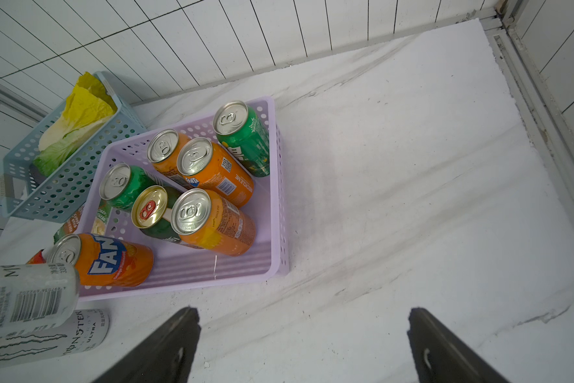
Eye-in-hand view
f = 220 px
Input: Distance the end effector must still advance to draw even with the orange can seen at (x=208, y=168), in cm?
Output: 20.4 cm
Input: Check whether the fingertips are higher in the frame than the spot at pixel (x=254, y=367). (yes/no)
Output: Yes
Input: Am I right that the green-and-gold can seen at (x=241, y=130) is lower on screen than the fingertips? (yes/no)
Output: No
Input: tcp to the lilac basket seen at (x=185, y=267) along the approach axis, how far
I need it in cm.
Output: 21.3 cm
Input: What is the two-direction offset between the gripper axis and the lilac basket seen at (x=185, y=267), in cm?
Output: Left 20.1 cm, down 17.7 cm
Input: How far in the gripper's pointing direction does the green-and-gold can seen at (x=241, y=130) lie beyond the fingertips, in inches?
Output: 9.2 in
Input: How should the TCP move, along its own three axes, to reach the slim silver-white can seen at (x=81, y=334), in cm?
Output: Left 33.7 cm, down 23.4 cm, forward 14.1 cm
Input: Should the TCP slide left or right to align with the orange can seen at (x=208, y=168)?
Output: Left
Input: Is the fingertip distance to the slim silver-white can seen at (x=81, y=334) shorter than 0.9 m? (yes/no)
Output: Yes
